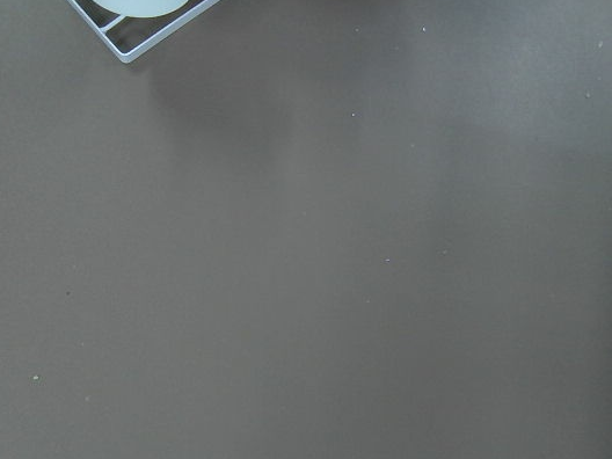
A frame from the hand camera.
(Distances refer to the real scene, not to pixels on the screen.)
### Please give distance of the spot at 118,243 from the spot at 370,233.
20.0 cm

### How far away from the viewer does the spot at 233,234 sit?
42.7 cm

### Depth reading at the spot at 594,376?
49.0 cm

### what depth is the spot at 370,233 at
45.4 cm

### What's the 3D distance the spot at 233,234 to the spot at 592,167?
35.5 cm

